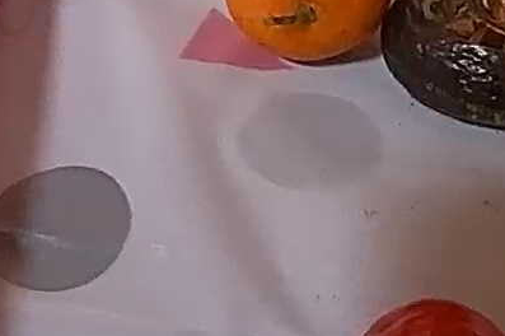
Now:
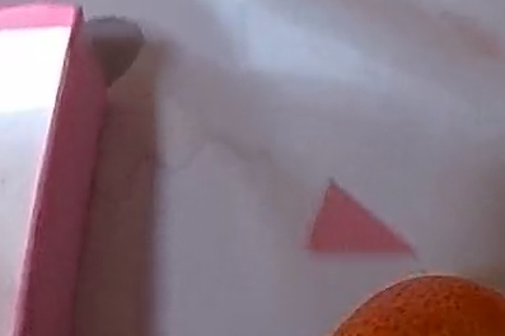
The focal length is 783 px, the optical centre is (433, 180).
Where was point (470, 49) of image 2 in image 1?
out of view
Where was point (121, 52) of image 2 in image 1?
out of view
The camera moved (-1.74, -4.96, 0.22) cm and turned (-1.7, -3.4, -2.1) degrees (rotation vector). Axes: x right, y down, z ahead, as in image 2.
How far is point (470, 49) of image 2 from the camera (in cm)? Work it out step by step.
In image 1: out of view, so can't triangulate
Depth ≈ 22.3 cm
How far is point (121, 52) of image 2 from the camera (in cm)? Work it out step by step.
In image 1: out of view, so can't triangulate
Depth ≈ 19.7 cm
